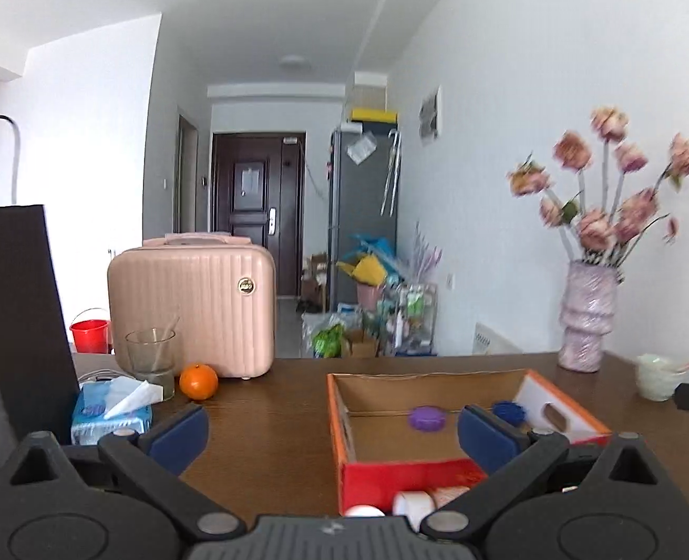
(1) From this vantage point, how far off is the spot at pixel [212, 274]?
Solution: About 0.62 metres
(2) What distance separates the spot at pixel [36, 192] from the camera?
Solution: About 2.33 metres
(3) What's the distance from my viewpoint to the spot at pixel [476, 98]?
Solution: About 1.73 metres
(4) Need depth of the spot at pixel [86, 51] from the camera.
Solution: About 2.22 metres
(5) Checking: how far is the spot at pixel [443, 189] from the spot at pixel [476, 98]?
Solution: About 0.62 metres
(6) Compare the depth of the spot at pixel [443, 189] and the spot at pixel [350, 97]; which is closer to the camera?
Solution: The spot at pixel [443, 189]
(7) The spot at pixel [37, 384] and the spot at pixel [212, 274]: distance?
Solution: About 0.34 metres
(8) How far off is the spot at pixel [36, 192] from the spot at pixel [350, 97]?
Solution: About 3.19 metres
